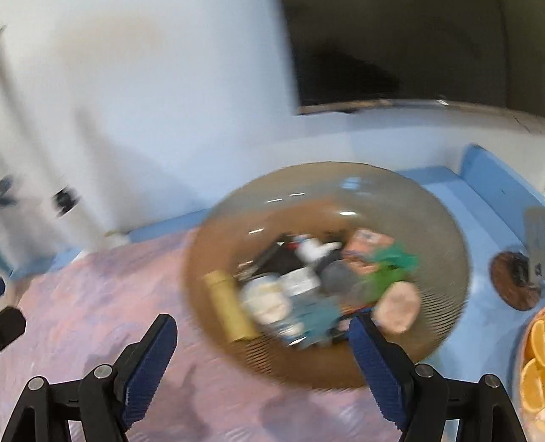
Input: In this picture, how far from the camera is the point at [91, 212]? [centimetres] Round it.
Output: about 41 centimetres
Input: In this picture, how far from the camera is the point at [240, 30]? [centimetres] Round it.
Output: about 28 centimetres
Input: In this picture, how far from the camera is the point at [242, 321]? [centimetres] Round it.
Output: about 21 centimetres
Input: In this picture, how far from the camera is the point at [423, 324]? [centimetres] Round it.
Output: about 17 centimetres
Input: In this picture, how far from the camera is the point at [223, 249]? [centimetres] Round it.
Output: about 28 centimetres
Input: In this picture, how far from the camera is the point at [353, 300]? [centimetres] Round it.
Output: about 22 centimetres
